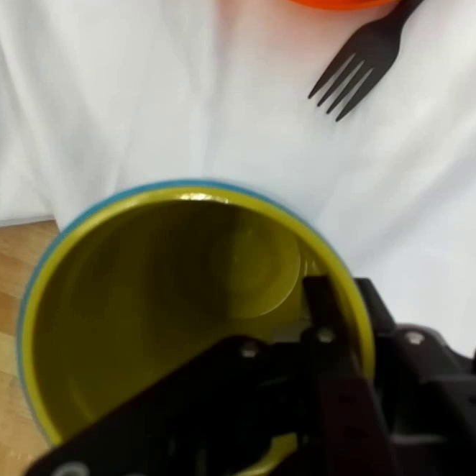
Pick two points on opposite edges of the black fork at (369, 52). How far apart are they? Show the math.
Real span ~ 2.6 cm
Edges: (350, 37), (389, 69)
Span in the image = sqrt((389 - 350)**2 + (69 - 37)**2) = 50 px
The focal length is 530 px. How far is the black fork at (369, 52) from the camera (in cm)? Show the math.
Depth = focal length * real span / span in the image = 530 * 2.6 / 50 = 27.6 cm
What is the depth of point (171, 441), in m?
0.091
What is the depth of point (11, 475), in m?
0.361
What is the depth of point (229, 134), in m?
0.289
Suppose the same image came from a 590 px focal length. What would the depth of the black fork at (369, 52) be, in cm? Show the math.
Depth = focal length * real span / span in the image = 590 * 2.6 / 50 = 30.7 cm
